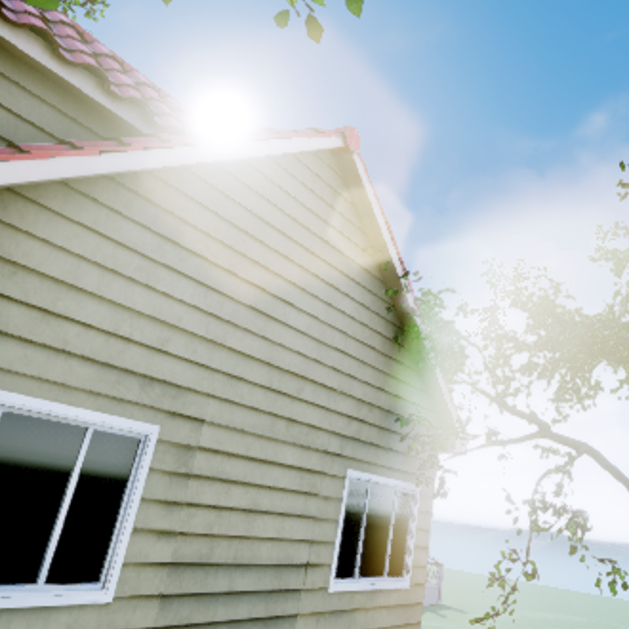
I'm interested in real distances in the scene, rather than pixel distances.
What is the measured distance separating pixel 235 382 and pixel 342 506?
8.07 ft

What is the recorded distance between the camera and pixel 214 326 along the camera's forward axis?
21.1 ft

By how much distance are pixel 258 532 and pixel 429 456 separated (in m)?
3.15

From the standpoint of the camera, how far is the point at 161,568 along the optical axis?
19.4 ft

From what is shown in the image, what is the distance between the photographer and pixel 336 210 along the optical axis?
319 inches

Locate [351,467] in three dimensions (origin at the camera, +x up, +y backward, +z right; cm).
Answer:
(-195, -817, 54)

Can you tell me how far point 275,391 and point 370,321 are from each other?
2.09m

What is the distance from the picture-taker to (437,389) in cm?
972

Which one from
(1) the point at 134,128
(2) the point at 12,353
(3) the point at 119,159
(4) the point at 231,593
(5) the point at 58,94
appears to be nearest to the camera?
(2) the point at 12,353

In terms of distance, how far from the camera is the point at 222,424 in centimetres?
647

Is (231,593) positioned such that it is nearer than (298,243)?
Yes

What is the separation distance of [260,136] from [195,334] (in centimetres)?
220

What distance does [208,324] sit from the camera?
20.9ft

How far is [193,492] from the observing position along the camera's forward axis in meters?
6.19

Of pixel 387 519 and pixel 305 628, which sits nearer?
pixel 305 628

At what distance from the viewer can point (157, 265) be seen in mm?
5904

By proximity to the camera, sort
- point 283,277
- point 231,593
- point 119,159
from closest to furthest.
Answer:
point 119,159, point 231,593, point 283,277

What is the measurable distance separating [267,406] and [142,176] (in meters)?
2.78

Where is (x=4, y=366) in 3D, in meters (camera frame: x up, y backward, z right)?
(-0.34, -4.88, -2.18)

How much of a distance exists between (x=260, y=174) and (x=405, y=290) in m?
2.99

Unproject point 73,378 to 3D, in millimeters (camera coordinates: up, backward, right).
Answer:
(-469, -5285, -1859)

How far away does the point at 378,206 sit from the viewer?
27.5 feet
